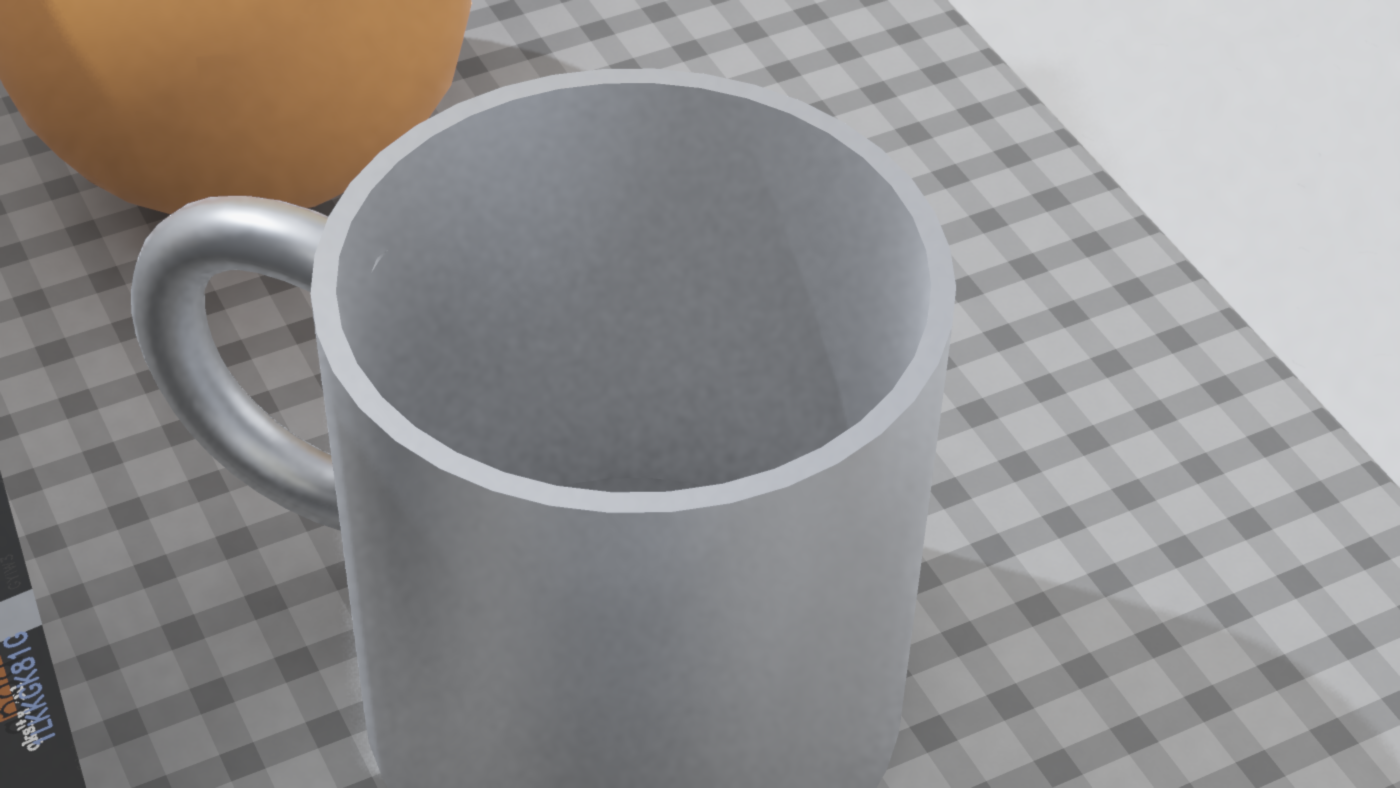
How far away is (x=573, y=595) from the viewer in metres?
0.29

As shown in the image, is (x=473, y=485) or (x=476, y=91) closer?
(x=473, y=485)

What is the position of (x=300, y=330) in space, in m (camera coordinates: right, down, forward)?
(-0.066, -0.010, 0.411)

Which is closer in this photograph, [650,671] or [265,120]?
[650,671]

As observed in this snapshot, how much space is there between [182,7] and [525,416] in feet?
0.27

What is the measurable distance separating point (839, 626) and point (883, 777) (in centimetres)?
5.2

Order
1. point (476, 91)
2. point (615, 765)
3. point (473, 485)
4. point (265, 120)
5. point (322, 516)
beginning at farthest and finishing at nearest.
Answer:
point (476, 91)
point (265, 120)
point (322, 516)
point (615, 765)
point (473, 485)

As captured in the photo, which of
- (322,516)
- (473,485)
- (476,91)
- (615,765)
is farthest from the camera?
(476,91)

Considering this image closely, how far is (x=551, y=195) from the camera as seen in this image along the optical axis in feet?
1.11

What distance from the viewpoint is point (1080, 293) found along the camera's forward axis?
421 millimetres

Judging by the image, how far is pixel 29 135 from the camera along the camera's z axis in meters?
0.44

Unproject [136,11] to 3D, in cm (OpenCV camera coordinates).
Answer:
(-8.5, -5.8, 37.7)

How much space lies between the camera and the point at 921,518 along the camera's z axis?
31.6cm

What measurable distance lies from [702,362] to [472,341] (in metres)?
0.04

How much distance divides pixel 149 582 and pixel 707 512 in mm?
127

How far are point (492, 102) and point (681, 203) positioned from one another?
0.03 m

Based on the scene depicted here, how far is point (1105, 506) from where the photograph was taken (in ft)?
1.27

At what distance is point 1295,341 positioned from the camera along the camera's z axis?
52.75 inches

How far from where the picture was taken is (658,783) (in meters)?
0.31

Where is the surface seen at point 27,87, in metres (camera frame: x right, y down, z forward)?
(-0.106, -0.048, 0.393)

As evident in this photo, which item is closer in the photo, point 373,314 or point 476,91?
point 373,314

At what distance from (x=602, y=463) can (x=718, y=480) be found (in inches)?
0.71

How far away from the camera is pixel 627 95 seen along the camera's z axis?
12.98 inches
